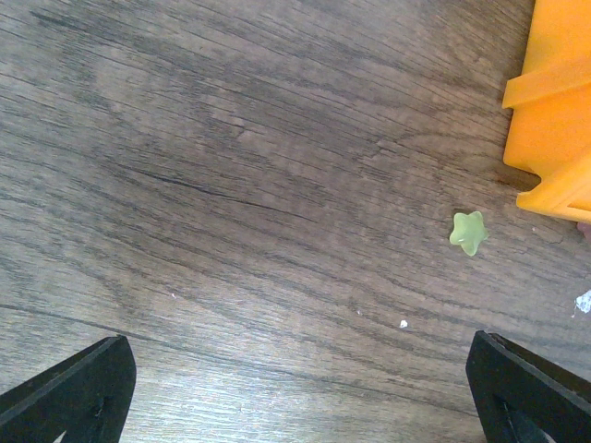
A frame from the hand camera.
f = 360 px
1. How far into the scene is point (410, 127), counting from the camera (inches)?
6.6 in.
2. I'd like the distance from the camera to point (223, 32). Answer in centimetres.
14.0 cm.
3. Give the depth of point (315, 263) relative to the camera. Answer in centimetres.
15.6 cm.
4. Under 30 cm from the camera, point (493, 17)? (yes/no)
Yes.
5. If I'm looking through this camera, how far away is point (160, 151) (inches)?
5.3 in.
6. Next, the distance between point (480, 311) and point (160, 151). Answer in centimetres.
17.0 cm.
